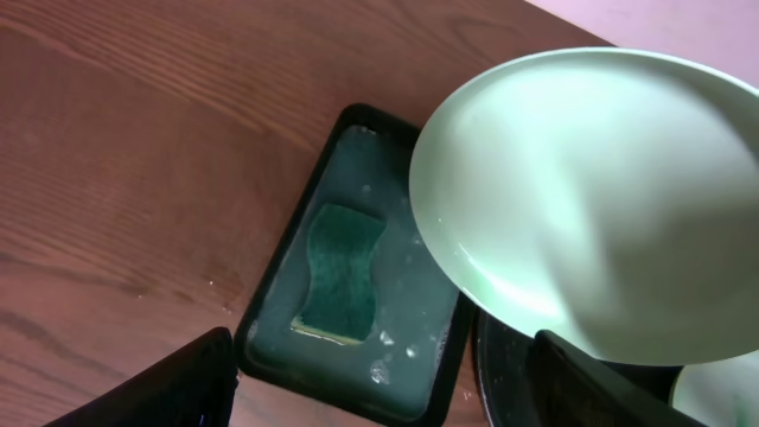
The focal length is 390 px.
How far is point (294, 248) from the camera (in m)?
0.36
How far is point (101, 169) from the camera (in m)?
0.35
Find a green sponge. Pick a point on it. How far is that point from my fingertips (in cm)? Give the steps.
Where the fingertips would meet: at (378, 350), depth ~ 9.5 cm
Green sponge: at (336, 316), depth ~ 34.3 cm
Ahead = object depth - fingertip depth = 34.3 - 9.5 = 24.8 cm
Right of the fingertips ~ -4.0 cm
Down from the fingertips ~ 5.7 cm
Straight-line distance = sqrt(ahead**2 + right**2 + down**2) = sqrt(24.8**2 + (-4.0)**2 + 5.7**2) = 25.8 cm
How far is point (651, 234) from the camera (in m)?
0.18
